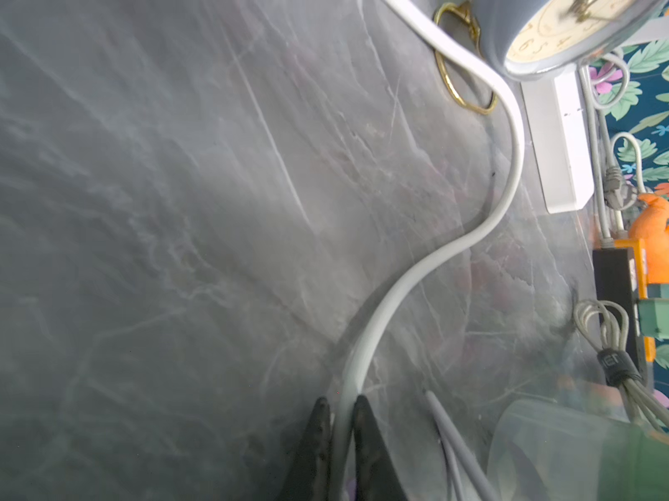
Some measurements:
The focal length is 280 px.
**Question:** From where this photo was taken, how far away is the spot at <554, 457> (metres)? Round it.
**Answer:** 0.13 m.

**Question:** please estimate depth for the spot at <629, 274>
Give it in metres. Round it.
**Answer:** 0.31 m.

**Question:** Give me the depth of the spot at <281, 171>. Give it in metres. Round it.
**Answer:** 0.09 m.

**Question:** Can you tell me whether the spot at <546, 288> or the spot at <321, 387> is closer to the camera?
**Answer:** The spot at <321, 387>.

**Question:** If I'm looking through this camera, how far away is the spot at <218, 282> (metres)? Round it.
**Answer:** 0.08 m.

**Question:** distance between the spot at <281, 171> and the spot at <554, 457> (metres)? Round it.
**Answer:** 0.18 m.

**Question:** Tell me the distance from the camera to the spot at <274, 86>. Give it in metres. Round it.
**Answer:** 0.09 m.

